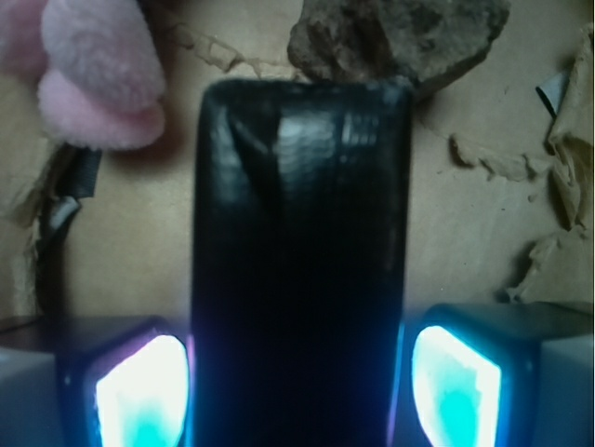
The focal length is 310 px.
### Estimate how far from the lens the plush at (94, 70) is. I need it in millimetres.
about 39 mm

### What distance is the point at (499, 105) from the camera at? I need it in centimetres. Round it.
about 7 cm

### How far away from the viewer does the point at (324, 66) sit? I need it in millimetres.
about 63 mm

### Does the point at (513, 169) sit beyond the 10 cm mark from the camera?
no

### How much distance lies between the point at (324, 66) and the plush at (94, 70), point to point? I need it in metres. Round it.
about 0.04 m

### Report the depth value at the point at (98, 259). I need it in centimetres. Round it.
about 7 cm

